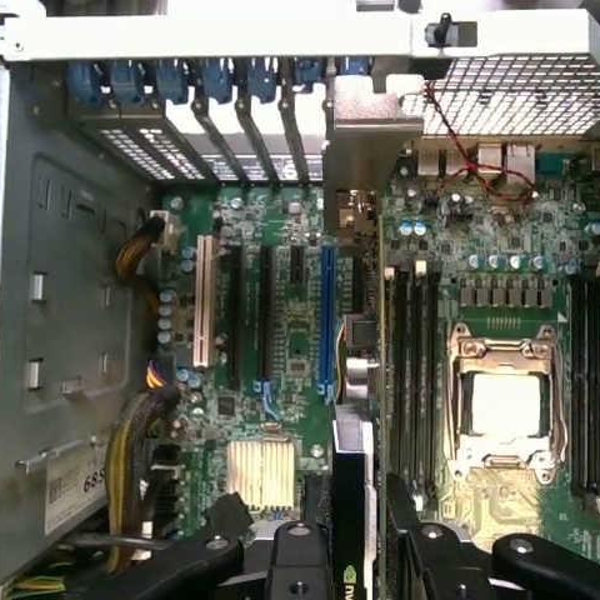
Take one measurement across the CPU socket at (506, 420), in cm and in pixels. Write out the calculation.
Real size ≈ 8.2 cm
Endpoints: (506, 467), (508, 339)
Apparent size = √((508 − 506)² + (467 − 339)²) = 128 px
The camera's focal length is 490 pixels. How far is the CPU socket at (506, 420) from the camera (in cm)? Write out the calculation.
Distance = focal length × real size / apparent size = 490 × 8.2 / 128 = 31.4 cm
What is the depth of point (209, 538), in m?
0.101
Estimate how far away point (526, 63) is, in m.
0.193
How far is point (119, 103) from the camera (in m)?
0.229
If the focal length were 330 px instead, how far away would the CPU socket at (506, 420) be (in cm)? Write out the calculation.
Distance = focal length × real size / apparent size = 330 × 8.2 / 128 = 21.1 cm
